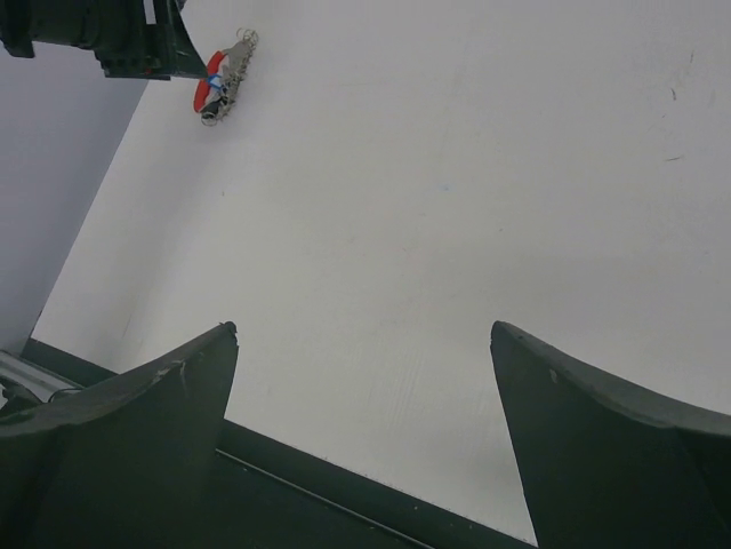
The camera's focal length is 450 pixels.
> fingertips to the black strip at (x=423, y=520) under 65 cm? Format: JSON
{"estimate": true}
